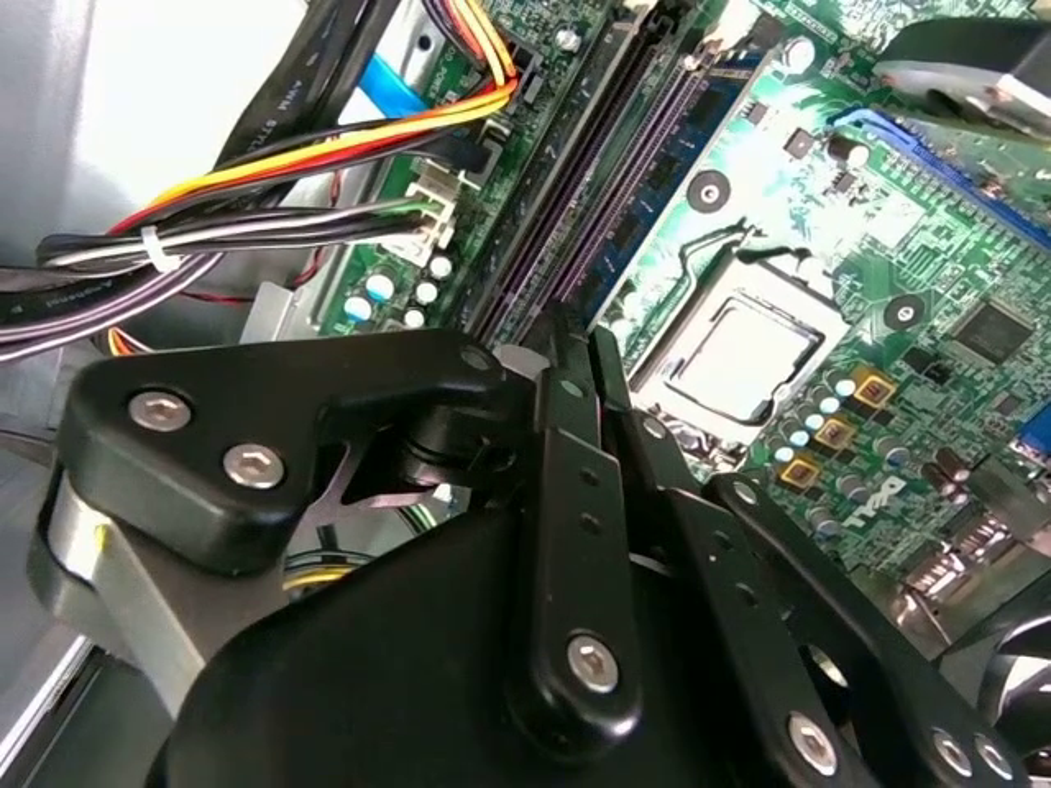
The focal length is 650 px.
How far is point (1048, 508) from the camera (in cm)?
20.9
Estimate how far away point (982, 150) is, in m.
0.13
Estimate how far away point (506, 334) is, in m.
0.20
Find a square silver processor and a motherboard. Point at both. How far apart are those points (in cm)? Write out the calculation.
Square silver processor: at (746, 340), depth ≈ 19.6 cm
Motherboard: at (808, 247), depth ≈ 18.6 cm
Offset across the image ≈ 3.0 cm
Depth offset = 19.6 − 18.6 = 1.0 cm
Distance = √(offset across the image² + depth offset²) = √(3.0² + 1.0²) = 3.2 cm
